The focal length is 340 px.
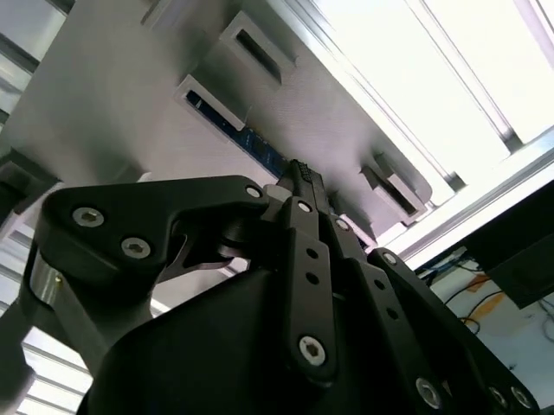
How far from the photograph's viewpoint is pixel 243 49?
14.9 centimetres

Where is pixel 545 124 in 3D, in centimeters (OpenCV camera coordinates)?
(16.0, -4.8, 20.0)

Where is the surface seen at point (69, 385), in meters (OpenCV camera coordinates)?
(-0.208, 0.182, 0.342)

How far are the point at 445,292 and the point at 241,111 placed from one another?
4.317 ft

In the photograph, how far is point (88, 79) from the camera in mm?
180

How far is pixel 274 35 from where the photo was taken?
16.9cm

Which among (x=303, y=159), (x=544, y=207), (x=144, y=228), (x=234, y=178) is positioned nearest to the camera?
(x=144, y=228)

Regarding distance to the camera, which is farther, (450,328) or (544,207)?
(544,207)

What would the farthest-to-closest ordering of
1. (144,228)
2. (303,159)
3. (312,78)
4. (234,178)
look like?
(303,159)
(312,78)
(234,178)
(144,228)

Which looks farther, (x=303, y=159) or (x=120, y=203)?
(x=303, y=159)

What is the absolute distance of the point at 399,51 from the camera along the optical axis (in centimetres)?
17.9

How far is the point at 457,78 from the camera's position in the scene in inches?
7.34

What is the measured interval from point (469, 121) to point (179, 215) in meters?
0.183

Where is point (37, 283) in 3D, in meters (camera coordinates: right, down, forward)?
(-0.056, 0.018, 0.079)

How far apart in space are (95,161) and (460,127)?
0.218 m

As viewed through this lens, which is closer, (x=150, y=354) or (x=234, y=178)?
(x=150, y=354)

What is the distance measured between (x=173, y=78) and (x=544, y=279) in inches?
44.01

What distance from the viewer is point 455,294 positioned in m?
1.275

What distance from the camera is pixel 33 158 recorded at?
8.02 inches

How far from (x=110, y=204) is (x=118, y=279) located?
21 millimetres

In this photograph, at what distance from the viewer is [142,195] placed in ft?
0.298

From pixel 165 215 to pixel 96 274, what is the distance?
2.3 cm

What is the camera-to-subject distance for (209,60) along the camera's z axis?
0.175 metres
